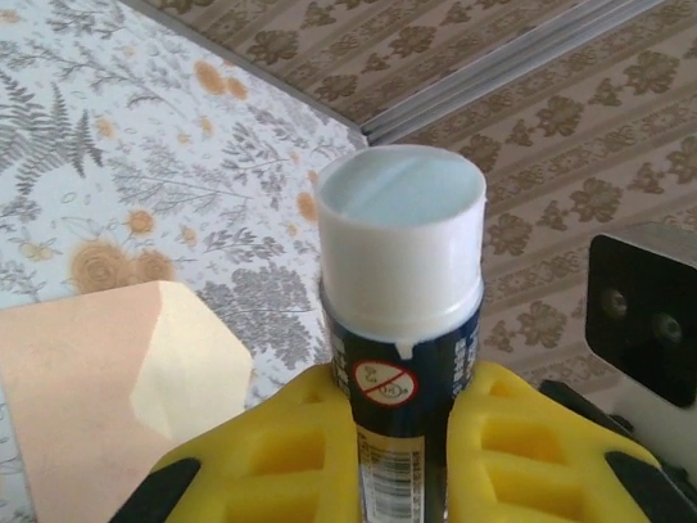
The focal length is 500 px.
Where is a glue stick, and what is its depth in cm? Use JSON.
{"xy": [401, 207], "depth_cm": 6.8}
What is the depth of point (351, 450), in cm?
6.6
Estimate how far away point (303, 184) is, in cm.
61.7
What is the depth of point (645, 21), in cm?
72.0
